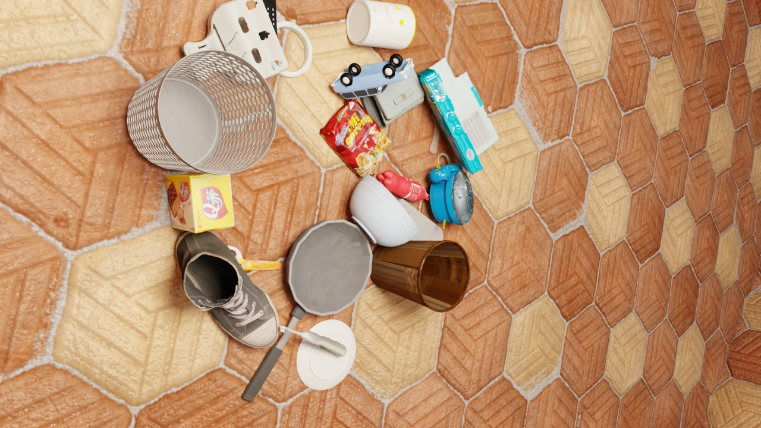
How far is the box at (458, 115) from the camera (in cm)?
115.2
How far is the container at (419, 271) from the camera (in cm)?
105.5
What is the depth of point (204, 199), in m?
0.784
